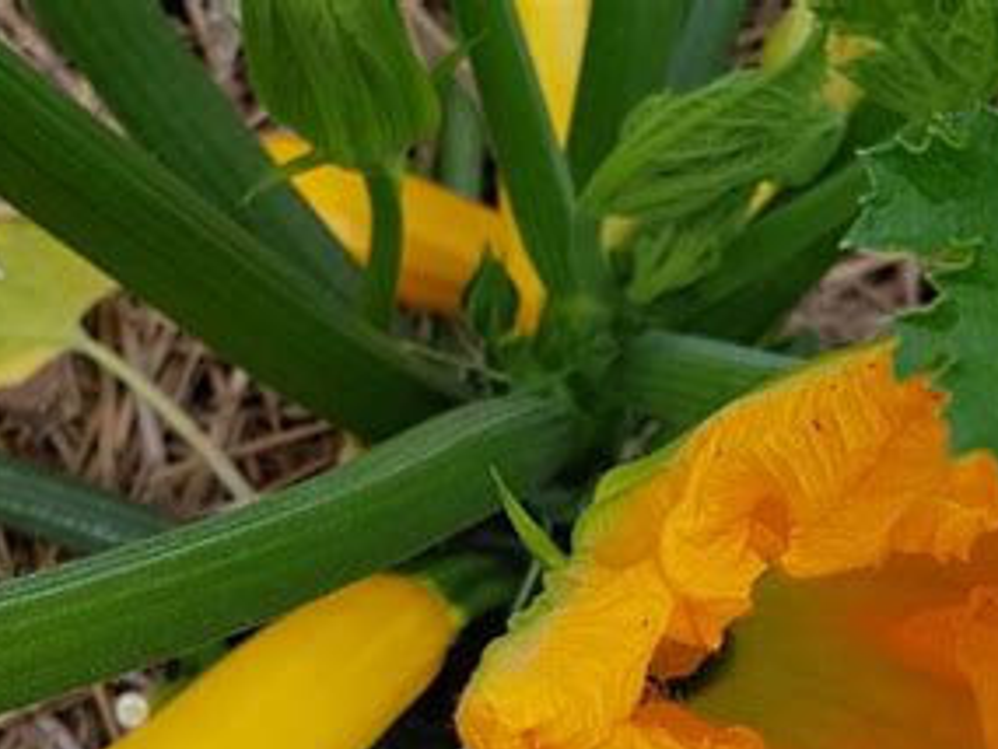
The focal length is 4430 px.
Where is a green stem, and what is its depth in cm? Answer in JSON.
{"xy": [772, 260], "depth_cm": 114.7}
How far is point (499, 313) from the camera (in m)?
1.164
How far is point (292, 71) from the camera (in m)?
1.020
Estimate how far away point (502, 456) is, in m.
1.109
